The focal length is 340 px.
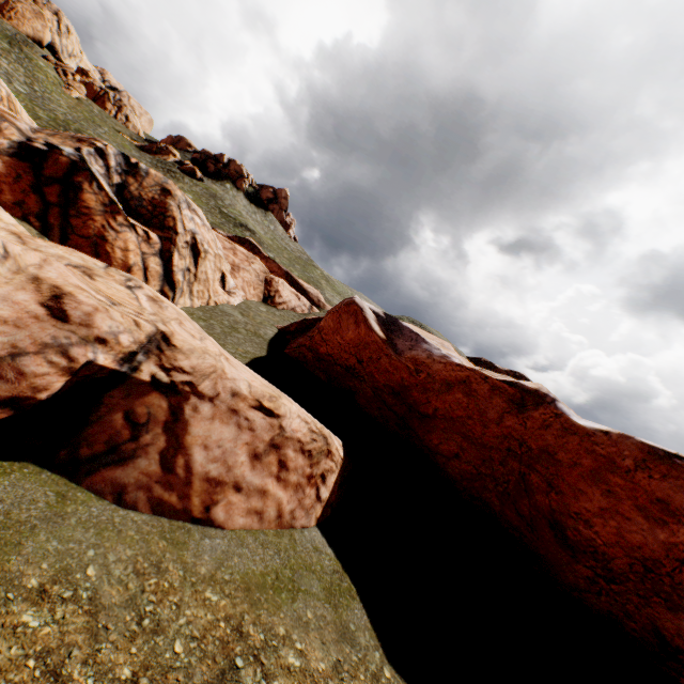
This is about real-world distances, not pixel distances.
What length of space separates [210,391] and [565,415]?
1359 centimetres

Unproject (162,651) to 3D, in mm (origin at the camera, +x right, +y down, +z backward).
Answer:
(-3147, 5439, -6012)

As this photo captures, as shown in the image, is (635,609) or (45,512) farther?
(635,609)

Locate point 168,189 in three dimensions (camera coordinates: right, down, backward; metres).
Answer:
(-10.08, -8.84, -19.86)

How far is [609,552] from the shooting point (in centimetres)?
1291

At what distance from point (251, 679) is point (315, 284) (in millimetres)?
46020

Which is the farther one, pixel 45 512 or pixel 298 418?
pixel 298 418

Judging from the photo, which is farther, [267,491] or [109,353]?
[267,491]

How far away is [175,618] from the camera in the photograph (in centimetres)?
654

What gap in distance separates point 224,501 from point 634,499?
1410 centimetres

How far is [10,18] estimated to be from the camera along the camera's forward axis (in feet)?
176

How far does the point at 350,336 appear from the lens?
19.8 meters

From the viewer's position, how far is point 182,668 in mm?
5949

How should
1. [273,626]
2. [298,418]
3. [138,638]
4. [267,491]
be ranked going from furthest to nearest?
1. [298,418]
2. [267,491]
3. [273,626]
4. [138,638]

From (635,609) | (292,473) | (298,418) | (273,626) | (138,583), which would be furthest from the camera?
(635,609)

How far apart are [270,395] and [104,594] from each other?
6.22 m

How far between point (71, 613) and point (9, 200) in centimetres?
1590

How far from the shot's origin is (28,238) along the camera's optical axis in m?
10.7

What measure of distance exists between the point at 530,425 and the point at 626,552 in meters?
5.18

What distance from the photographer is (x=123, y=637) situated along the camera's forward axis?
589cm

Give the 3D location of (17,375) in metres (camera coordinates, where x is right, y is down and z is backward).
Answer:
(-6.55, 0.68, -6.91)

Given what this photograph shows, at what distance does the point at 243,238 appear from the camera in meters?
38.0

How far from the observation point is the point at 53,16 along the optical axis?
73062mm
